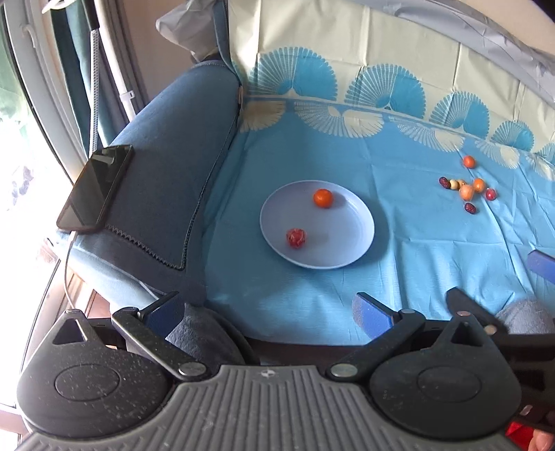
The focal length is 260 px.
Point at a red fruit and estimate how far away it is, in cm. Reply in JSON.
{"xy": [295, 235], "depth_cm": 40.1}
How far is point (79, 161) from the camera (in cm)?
87.4
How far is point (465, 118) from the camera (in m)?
0.619
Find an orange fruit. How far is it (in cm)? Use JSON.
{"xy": [322, 198], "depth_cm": 45.6}
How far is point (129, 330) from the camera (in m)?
0.076
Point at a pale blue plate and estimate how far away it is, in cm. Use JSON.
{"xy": [340, 232], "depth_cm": 42.9}
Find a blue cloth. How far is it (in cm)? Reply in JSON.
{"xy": [428, 248], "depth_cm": 40.5}
